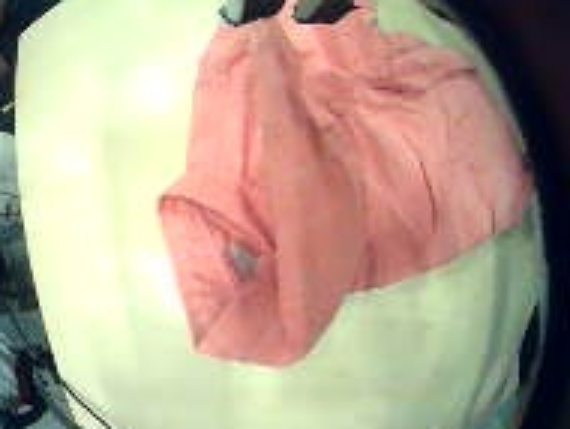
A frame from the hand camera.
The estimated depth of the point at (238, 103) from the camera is nineteen centimetres.
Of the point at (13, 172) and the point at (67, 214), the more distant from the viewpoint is the point at (13, 172).
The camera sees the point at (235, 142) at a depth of eighteen centimetres.
